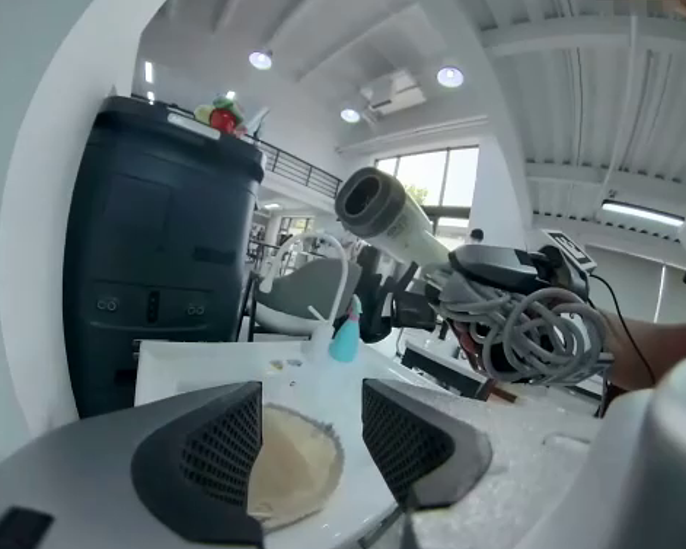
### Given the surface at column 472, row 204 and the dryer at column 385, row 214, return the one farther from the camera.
the surface at column 472, row 204

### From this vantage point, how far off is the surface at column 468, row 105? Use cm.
398.4 centimeters

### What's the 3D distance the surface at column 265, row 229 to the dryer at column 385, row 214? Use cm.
694.8 centimeters

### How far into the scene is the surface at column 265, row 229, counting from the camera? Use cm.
655.0 centimeters

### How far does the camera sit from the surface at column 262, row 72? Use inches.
163.0 inches

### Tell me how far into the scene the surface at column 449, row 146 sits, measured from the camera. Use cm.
519.3 centimeters

